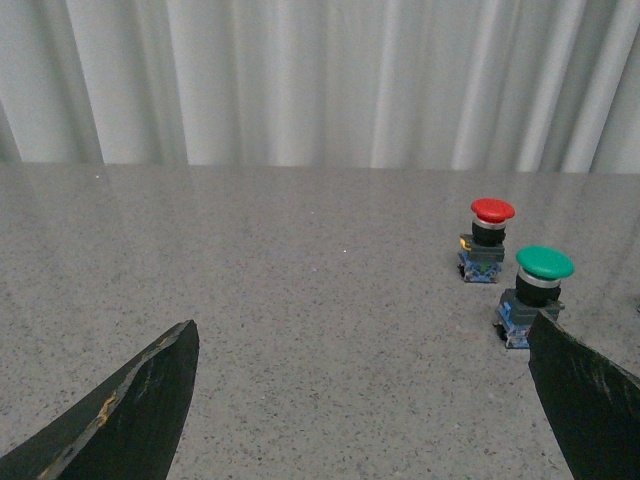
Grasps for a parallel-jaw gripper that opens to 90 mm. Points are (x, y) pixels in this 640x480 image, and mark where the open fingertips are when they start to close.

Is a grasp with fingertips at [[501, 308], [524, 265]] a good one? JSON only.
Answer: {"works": true}

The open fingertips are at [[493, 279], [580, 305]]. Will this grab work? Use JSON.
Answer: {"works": true}

